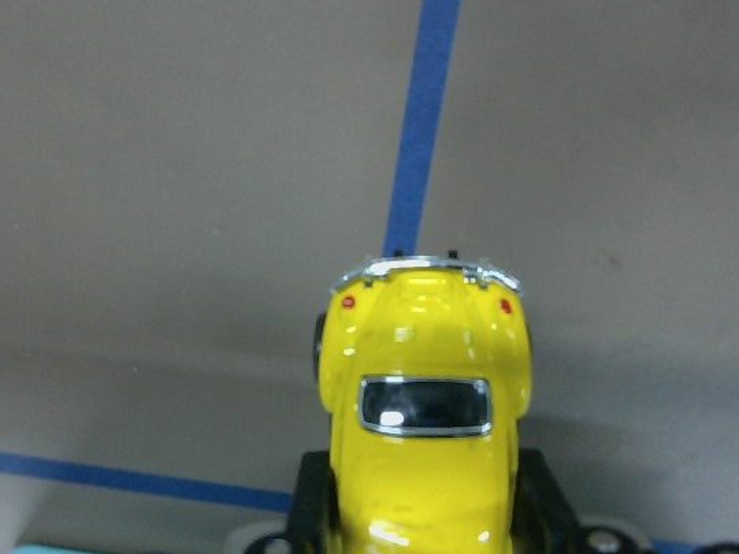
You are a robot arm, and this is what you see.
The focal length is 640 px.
Which is farther from the spot the photo was taken from, pixel column 575, row 54 or pixel column 482, row 307?
(A) pixel column 482, row 307
(B) pixel column 575, row 54
(B) pixel column 575, row 54
Pixel column 460, row 240 — depth?
(A) 39.7 centimetres
(B) 19.6 centimetres
(B) 19.6 centimetres
Report the depth value at pixel column 478, row 114.
(A) 5.2 centimetres
(B) 18.0 centimetres
(C) 9.6 centimetres
(B) 18.0 centimetres
whether pixel column 357, row 546 is farther from the viewer than pixel column 375, row 162
(A) Yes
(B) No
(B) No
